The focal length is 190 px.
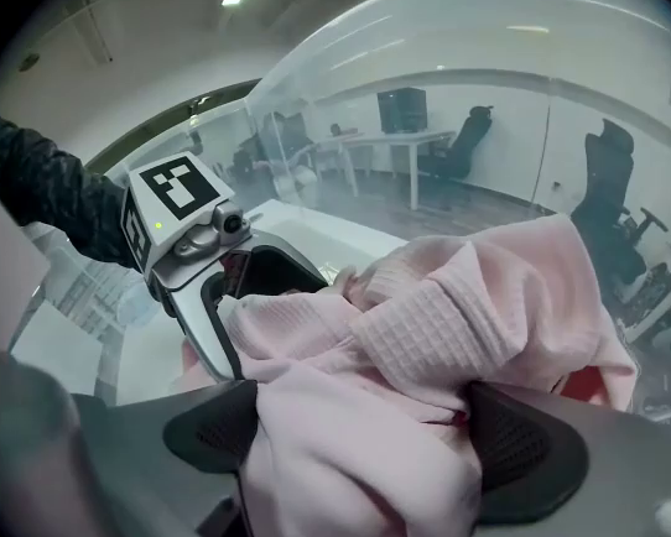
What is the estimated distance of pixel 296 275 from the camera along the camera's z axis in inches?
7.38

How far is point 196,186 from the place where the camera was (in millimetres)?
131

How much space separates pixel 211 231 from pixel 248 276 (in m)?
0.063

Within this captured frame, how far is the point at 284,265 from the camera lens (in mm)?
184

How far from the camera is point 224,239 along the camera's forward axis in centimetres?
14.3

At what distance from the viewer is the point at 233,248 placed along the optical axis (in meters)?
0.153

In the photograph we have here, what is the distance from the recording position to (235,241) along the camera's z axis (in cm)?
15.5

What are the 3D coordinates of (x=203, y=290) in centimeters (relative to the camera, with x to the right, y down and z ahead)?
(-9.3, 1.3, 11.9)

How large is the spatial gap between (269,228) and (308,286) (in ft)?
1.134

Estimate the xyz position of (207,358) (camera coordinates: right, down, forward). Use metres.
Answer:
(-0.085, 0.055, 0.102)

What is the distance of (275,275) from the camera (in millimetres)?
190

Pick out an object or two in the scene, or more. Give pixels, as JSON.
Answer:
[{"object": "garment", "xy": [457, 316]}]

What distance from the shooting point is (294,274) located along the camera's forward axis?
0.187m
